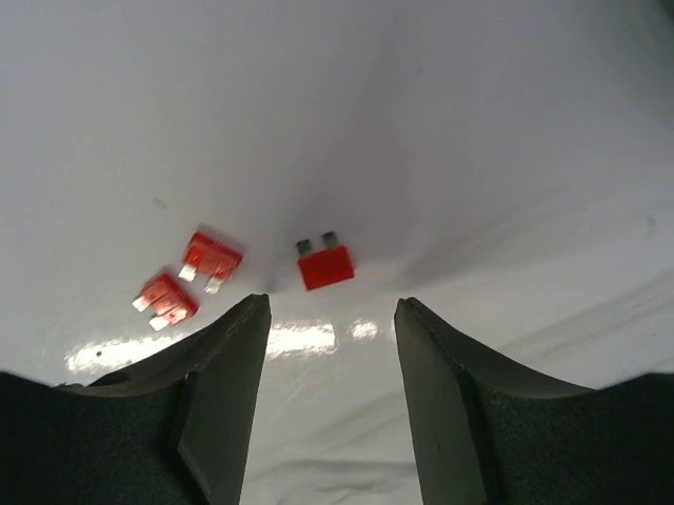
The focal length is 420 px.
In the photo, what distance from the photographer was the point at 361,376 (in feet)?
0.58

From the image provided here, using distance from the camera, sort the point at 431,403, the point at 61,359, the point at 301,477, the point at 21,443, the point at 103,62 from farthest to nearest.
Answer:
the point at 301,477 → the point at 61,359 → the point at 103,62 → the point at 431,403 → the point at 21,443

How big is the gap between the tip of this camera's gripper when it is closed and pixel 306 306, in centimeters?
1.6

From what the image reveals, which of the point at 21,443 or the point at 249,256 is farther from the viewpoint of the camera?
the point at 249,256

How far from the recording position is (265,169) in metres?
0.14

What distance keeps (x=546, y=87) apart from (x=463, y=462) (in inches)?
4.75

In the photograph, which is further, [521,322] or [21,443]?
[521,322]

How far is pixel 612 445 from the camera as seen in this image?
40 mm

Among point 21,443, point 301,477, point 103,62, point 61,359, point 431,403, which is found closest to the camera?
point 21,443

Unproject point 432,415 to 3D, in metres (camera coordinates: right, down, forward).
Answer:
(0.021, 0.037, 0.096)

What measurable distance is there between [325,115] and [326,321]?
0.258 ft

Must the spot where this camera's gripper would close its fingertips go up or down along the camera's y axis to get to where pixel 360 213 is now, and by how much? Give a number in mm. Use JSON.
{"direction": "up", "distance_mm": 33}

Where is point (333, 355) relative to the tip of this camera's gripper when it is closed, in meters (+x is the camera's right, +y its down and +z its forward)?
(0.003, 0.024, 0.023)

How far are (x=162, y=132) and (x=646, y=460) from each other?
0.14m

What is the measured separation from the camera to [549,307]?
0.552 ft

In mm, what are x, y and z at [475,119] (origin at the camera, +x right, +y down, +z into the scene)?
(46, -46, 139)

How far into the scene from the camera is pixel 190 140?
13.7cm

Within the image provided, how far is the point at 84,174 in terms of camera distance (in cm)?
14.0

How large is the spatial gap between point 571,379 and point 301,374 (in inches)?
4.70

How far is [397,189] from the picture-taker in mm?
147

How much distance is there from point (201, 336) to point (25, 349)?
0.375 feet

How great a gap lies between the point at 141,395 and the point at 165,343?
0.12m

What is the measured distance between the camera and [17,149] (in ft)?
0.44

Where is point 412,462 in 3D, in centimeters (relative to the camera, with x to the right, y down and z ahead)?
(3.5, 9.9, 19.7)

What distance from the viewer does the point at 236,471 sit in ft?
0.34

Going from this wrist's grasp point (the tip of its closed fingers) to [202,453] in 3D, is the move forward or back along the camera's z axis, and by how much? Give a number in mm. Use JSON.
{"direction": "back", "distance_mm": 72}

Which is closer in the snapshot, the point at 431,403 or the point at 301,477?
the point at 431,403
